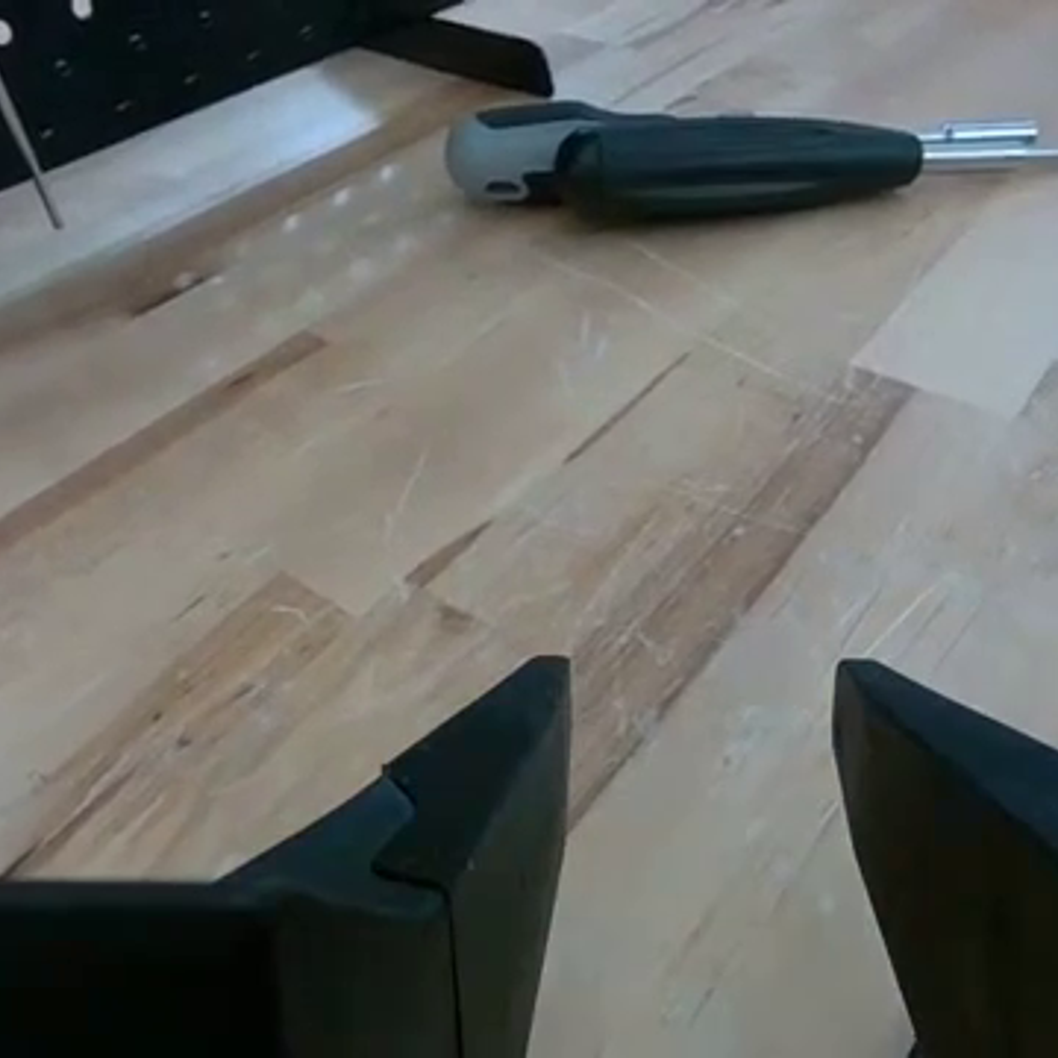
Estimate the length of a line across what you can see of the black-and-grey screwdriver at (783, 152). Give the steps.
Real size: about 2.8 cm
Edges: (782, 211), (785, 120)
Size in pixels = sqrt((785 - 782)^2 + (211 - 120)^2) = 91 px
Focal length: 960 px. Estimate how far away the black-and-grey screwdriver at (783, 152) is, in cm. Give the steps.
Depth = focal length * real size / size in pixels = 960 * 2.8 / 91 = 29.5 cm
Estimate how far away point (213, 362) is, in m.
0.254
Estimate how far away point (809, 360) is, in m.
0.253
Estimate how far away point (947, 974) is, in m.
0.077
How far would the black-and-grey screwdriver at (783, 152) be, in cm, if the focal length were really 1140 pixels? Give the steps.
Depth = focal length * real size / size in pixels = 1140 * 2.8 / 91 = 35.1 cm
